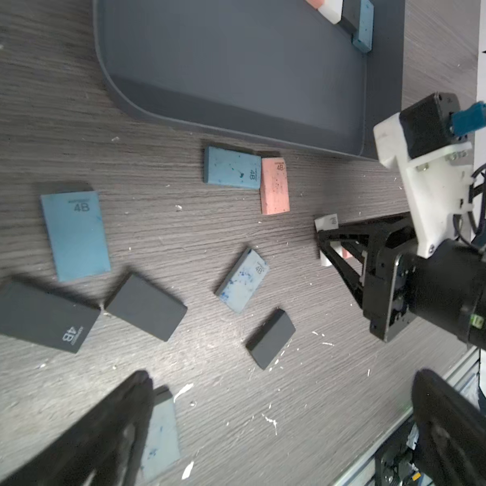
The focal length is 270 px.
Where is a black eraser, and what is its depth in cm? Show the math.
Position in the image: (277, 331)
Opposite edges: (254, 359), (288, 317)
Span in pixels = sqrt((288 - 254)^2 + (359 - 317)^2) = 54 px
True span: about 4.5 cm
Depth = focal length * true span / span in pixels = 270 * 4.5 / 54 = 22.5 cm
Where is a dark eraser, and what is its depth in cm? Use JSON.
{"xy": [28, 314], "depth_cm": 13.8}
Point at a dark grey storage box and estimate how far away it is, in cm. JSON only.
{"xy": [250, 69], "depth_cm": 21.5}
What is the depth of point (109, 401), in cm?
7.6
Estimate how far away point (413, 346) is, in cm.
42.7
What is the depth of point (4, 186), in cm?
13.6
